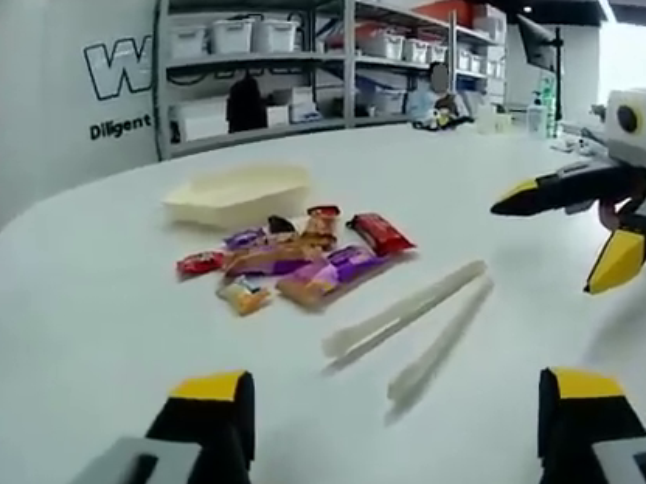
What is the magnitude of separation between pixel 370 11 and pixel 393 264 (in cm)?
314.0

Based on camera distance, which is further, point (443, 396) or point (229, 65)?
point (229, 65)

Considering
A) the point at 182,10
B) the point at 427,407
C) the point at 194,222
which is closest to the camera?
the point at 427,407

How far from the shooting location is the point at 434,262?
266mm

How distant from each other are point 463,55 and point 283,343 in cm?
413.8

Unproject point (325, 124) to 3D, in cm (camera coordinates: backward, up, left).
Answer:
(-256.5, 95.1, 0.6)

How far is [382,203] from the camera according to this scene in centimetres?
41.8

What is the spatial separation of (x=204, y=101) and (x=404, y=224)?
227.3cm

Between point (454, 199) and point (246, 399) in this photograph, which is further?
point (454, 199)

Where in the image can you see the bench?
[78, 354]

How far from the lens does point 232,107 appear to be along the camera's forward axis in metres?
2.492

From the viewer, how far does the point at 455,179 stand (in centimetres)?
51.0

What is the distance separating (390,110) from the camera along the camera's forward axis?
288.6 cm

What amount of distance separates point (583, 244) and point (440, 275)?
0.176 meters

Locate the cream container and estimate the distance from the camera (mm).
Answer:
(239,190), 504 mm

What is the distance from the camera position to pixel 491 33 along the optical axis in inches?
139.89

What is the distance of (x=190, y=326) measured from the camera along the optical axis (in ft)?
0.709

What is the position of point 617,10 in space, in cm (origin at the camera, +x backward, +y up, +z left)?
(-233.5, 348.3, -403.3)

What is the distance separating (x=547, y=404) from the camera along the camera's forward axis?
74 millimetres
